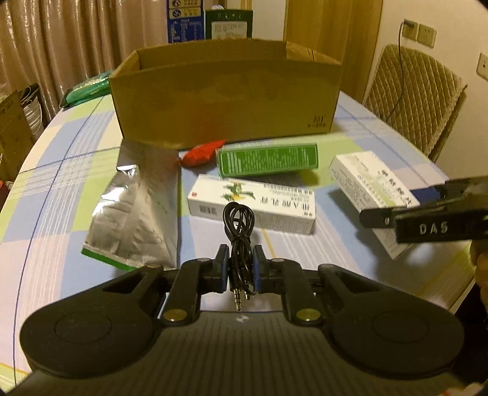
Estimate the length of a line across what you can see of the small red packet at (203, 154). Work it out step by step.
True size ≈ 2.5 cm
Edge pixels: (201, 144), (206, 163)
Apparent size = √((206 - 201)² + (163 - 144)²) = 20 px
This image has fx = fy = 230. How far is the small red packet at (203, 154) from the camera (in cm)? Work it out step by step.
Depth = focal length · true size / apparent size = 230 · 2.5 / 20 = 28.8 cm
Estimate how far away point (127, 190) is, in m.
0.181
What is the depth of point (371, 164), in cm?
23.1
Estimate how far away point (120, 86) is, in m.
0.217
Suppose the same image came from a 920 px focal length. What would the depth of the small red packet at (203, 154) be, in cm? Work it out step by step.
Depth = focal length · true size / apparent size = 920 · 2.5 / 20 = 115.0 cm
